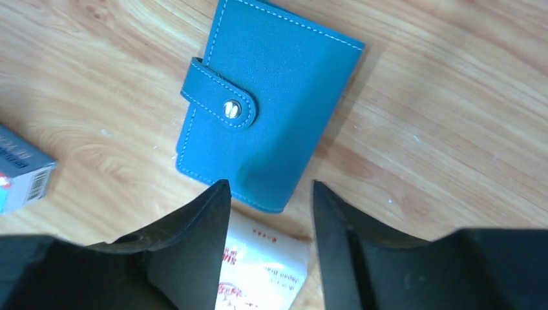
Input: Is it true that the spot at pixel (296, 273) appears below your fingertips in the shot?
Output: Yes.
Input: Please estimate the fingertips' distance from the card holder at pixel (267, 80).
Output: 2 in.
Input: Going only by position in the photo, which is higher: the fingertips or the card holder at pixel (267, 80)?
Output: The card holder at pixel (267, 80).
